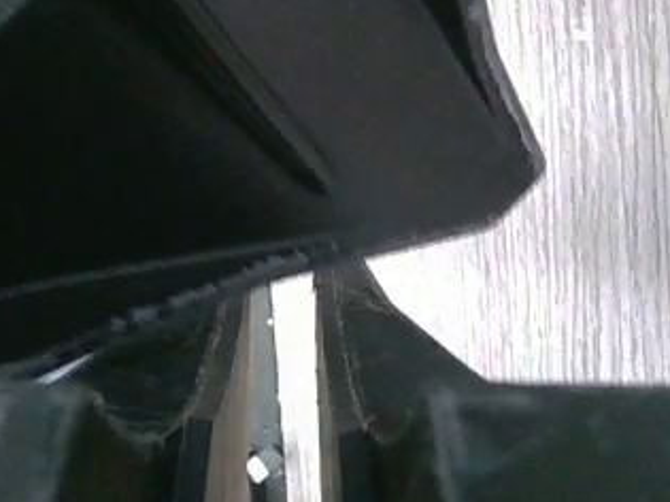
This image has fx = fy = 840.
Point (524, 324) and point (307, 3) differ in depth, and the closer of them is point (307, 3).
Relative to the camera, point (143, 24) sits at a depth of 7 centimetres.
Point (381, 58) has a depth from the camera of 8 centimetres.
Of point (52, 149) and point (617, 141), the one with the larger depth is point (617, 141).
